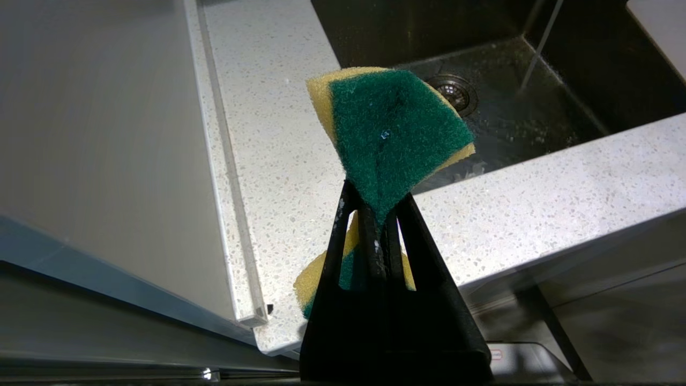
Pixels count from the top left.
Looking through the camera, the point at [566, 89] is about 73 cm away.
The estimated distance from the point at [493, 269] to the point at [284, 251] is 19 cm.
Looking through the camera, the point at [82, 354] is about 15 cm away.
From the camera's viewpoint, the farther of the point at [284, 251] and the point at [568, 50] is the point at [568, 50].
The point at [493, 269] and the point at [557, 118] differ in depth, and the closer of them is the point at [493, 269].
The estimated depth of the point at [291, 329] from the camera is 29 cm.
